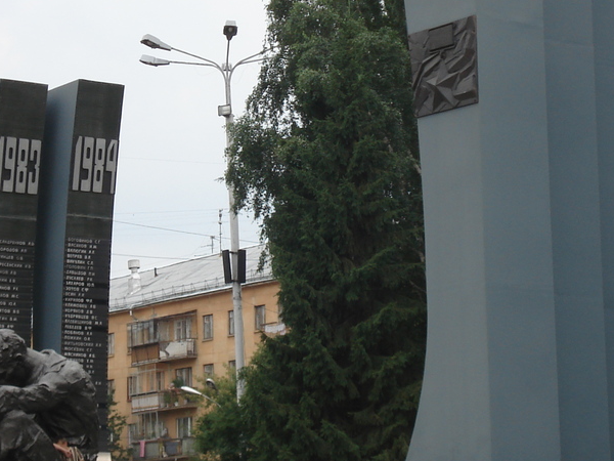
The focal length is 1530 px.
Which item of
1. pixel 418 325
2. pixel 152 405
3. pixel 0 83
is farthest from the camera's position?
pixel 152 405

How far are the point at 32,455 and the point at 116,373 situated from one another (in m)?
39.6

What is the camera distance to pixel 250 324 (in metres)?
48.1

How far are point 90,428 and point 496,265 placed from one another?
4874 mm

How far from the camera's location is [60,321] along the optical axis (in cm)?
2071

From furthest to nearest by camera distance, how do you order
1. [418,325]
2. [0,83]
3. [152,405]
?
[152,405], [418,325], [0,83]

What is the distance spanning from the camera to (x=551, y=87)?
12645 millimetres

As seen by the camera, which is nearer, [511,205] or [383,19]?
[511,205]

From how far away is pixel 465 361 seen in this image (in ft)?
39.4

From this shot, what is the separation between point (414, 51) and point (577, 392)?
3.11 m

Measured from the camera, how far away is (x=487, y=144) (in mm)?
12145

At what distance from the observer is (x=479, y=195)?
476 inches

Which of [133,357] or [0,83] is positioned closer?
[0,83]

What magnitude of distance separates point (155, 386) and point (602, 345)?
3996 centimetres

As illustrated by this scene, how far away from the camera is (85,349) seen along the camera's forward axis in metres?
20.8

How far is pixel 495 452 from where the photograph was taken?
11730 millimetres

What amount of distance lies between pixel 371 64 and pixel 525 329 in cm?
1442

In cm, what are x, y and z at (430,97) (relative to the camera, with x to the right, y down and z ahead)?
(101, -109, 1259)

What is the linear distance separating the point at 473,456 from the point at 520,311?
3.89 feet

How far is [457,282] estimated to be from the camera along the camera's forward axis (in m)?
12.2

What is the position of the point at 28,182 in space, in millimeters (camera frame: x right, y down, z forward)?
(-3807, -650, 20809)

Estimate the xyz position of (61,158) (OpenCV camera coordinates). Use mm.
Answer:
(-3411, -1004, 21220)

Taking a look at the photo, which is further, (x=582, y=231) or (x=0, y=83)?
(x=0, y=83)
